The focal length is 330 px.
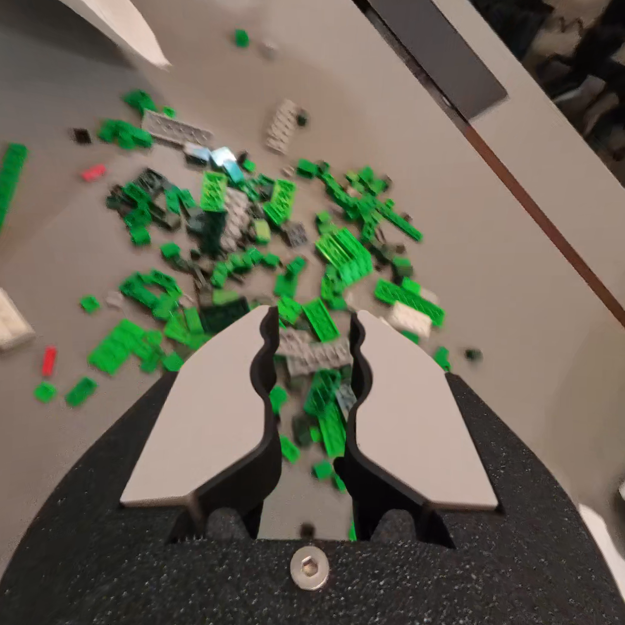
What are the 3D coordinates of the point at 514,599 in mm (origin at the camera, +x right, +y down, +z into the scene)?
(28, 40, 43)

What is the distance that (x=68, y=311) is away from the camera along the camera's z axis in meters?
0.20

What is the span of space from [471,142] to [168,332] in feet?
1.20

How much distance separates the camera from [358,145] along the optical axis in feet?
1.05

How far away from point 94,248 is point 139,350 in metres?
0.07

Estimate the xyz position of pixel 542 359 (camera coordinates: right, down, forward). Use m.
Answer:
(0.211, 0.045, 0.303)

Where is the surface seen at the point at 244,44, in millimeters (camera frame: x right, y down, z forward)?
(-60, -232, 312)

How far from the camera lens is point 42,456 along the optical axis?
17.5 centimetres

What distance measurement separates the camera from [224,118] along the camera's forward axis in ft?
0.93

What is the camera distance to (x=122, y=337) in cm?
20.3

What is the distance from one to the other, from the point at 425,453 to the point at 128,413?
6.9cm

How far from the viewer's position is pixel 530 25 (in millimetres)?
1470

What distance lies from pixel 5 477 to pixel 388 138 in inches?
15.01

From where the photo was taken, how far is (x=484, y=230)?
1.096 ft

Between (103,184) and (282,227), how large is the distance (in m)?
0.12

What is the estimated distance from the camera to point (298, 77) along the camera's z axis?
0.32 meters

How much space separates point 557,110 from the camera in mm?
441

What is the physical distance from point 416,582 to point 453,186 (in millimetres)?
360
